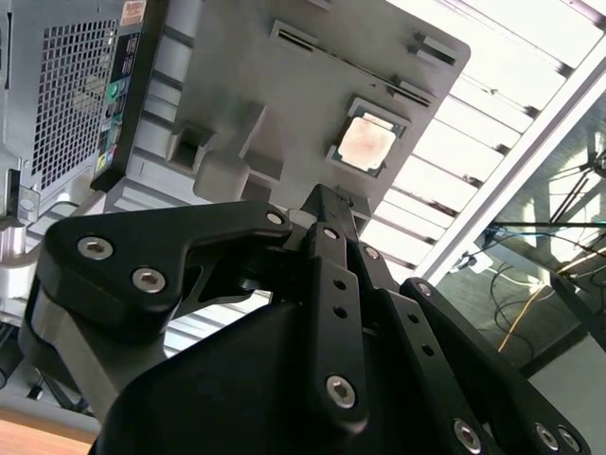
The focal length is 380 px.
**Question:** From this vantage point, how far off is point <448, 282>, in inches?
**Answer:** ~59.4 in.

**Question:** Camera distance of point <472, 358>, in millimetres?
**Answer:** ~101 mm.

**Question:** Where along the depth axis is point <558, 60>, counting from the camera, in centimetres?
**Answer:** ~31.8 cm.

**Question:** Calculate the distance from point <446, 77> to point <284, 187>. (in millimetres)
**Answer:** ~178 mm.

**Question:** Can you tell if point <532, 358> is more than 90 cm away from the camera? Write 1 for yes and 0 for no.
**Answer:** 1

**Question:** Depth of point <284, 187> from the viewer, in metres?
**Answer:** ~0.382 m.

